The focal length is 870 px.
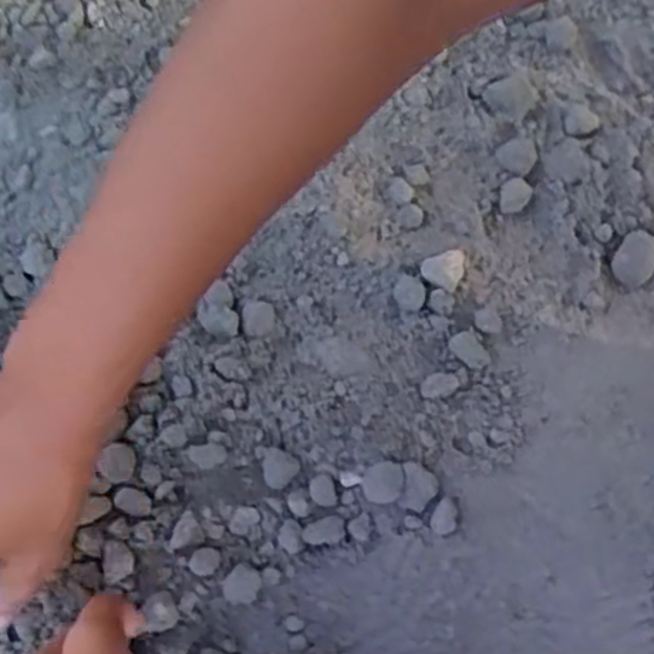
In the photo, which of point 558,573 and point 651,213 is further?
point 651,213

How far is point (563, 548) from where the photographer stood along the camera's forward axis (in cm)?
46.8

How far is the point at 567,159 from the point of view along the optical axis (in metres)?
0.551

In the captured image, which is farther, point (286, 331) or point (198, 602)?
point (286, 331)

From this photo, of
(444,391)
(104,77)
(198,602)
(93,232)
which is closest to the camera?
(93,232)

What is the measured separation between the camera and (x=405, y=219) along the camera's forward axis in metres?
0.544

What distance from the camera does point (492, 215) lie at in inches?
21.53

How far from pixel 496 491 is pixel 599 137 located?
0.766 feet

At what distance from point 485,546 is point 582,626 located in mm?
65

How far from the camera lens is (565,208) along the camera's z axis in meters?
0.545

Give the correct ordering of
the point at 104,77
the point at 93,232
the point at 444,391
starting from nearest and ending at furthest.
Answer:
the point at 93,232, the point at 444,391, the point at 104,77

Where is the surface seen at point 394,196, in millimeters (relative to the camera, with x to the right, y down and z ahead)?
(42, -80, 548)

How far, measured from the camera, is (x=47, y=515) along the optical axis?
1.203 feet

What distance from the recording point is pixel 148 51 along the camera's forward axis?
561mm

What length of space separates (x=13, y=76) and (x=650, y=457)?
0.442m

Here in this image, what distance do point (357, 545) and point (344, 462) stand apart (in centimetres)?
4.6

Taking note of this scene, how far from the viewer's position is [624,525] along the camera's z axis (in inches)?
18.50

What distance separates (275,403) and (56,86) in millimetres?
242

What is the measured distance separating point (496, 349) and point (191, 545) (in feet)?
0.692

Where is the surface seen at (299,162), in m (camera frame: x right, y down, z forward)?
(-0.010, -0.059, 0.320)

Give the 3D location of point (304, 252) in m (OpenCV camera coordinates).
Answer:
(-0.013, -0.045, 0.534)

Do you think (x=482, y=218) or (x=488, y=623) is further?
(x=482, y=218)

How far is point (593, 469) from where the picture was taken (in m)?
0.483
